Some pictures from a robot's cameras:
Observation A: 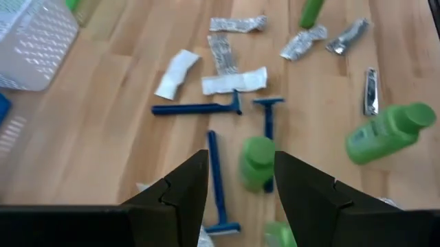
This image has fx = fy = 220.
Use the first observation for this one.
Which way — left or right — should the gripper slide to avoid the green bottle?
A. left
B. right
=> A. left
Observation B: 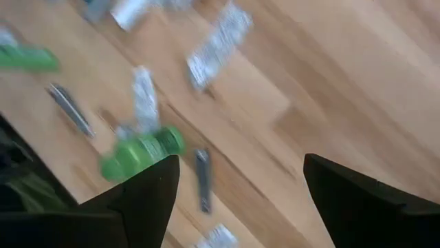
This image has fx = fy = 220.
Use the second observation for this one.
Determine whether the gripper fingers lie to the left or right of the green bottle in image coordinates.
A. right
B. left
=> A. right
